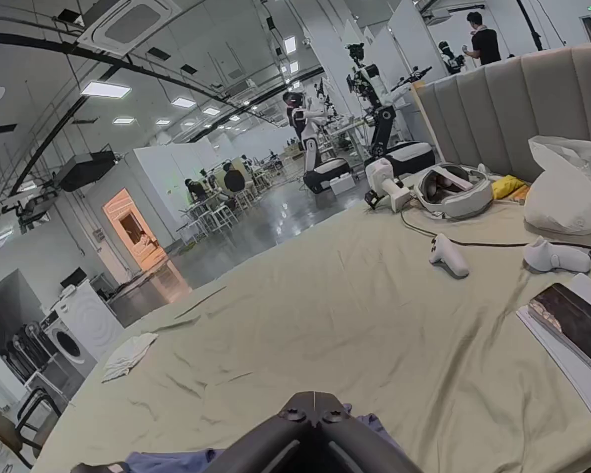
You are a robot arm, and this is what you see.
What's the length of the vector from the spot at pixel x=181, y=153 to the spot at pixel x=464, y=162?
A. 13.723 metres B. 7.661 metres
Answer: B
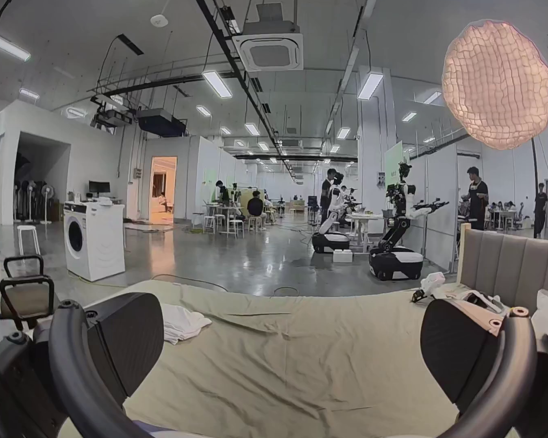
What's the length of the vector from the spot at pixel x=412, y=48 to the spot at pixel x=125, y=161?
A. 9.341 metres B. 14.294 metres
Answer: A
